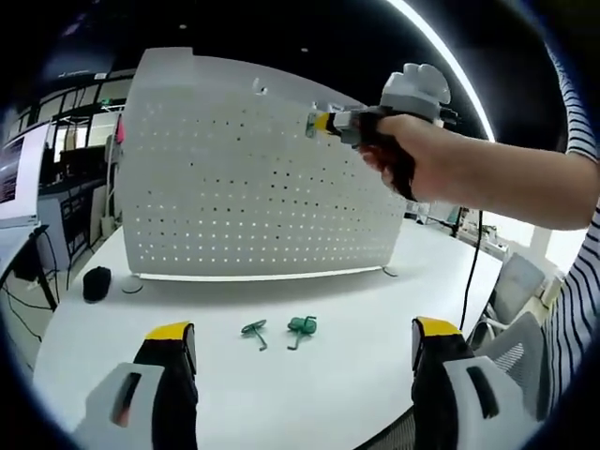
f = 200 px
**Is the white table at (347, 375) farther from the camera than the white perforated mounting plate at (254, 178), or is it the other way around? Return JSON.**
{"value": "white perforated mounting plate"}

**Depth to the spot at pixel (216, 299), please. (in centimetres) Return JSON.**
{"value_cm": 32.9}

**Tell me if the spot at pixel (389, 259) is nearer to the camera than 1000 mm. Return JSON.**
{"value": true}

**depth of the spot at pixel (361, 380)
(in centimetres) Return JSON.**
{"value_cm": 21.4}

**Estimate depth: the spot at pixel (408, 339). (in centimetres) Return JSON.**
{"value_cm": 29.8}

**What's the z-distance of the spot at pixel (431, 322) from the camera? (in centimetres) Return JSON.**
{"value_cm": 8.8}

